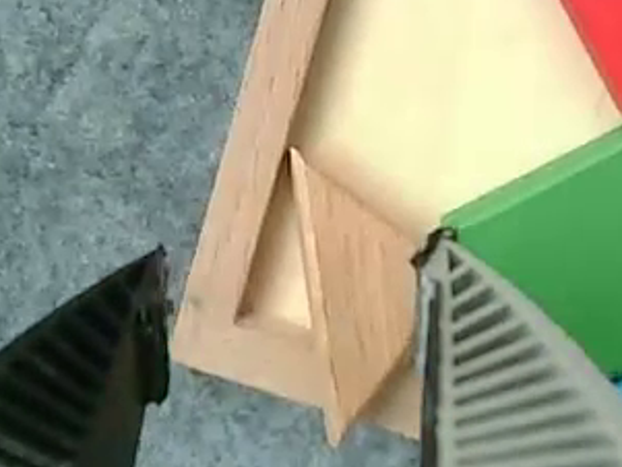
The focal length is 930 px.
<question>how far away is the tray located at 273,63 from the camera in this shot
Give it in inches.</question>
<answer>5.9 inches</answer>
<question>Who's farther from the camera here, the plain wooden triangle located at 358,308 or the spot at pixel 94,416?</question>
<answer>the plain wooden triangle located at 358,308</answer>
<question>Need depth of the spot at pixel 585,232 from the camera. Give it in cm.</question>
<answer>15.4 centimeters</answer>
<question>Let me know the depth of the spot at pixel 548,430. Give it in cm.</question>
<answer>9.5 centimeters</answer>
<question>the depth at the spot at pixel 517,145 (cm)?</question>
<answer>15.7 centimeters</answer>
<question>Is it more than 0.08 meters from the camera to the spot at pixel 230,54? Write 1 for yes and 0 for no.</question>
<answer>1</answer>
